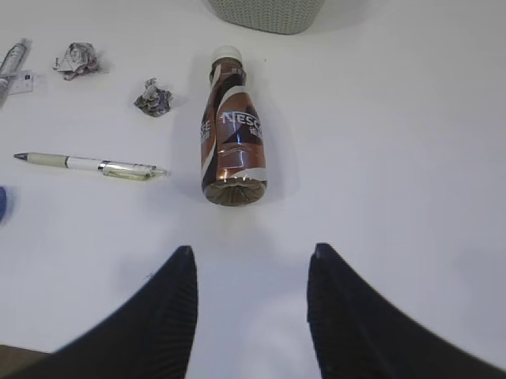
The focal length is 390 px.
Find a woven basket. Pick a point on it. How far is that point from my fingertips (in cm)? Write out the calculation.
Where the fingertips would meet: pixel (250, 255), depth ≈ 12.1 cm
Woven basket: pixel (274, 16), depth ≈ 42.3 cm
Forward = object depth - fingertip depth = 42.3 - 12.1 = 30.2 cm
Right of the fingertips ≈ 2.3 cm
Down from the fingertips ≈ -19.7 cm
Straight-line distance = √(forward² + right² + down²) = √(30.2² + 2.3² + (-19.7)²) = 36.1 cm
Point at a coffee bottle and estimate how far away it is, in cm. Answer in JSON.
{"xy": [234, 174], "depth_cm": 31.9}
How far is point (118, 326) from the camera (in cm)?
7.5
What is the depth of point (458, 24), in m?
0.466
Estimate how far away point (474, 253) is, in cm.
35.1
